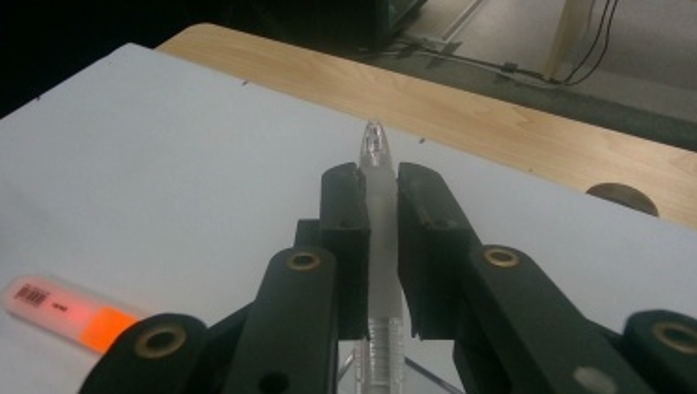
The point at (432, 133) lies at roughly 37 cm from the camera.
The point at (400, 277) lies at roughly 9 cm from the camera.
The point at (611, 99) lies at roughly 138 cm from the camera.
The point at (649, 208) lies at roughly 30 cm from the camera.
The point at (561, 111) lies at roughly 136 cm from the camera.
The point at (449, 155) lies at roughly 32 cm from the camera.
